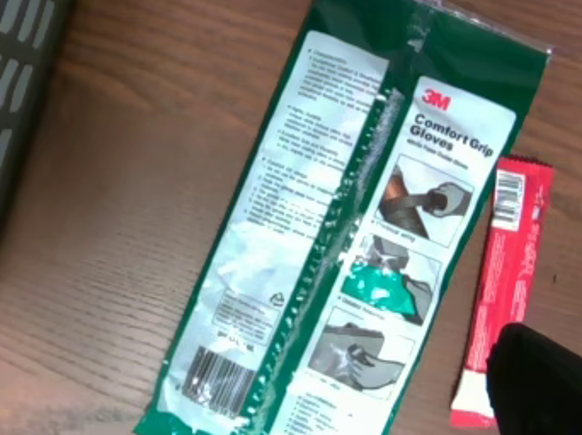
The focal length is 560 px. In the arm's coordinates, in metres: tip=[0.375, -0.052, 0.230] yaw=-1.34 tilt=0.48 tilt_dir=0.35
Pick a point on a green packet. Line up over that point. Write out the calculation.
Green packet: pixel (409, 82)
Spot straight below the gripper: (256, 225)
Error right in the picture ≈ 0.086 m
Error up in the picture ≈ 0.083 m
Picture right, in the arm's axes = (cos(yaw), sin(yaw)) = (cos(-1.34), sin(-1.34)) = (0.229, -0.973)
Picture up, in the arm's axes = (-sin(yaw), cos(yaw)) = (0.973, 0.229)
Move = error right × picture right + error up × picture up = 0.086 × (0.229, -0.973) + 0.083 × (0.973, 0.229) = (0.100, -0.065) m
Goal = tip + move = (0.375, -0.052) + (0.100, -0.065) = (0.475, -0.117) m
Length of the move = √(0.100² + (-0.065)²) = 0.119 m
Lined up to begin with (within 0.02 m)? 0.119 ≥ 0.02, so no
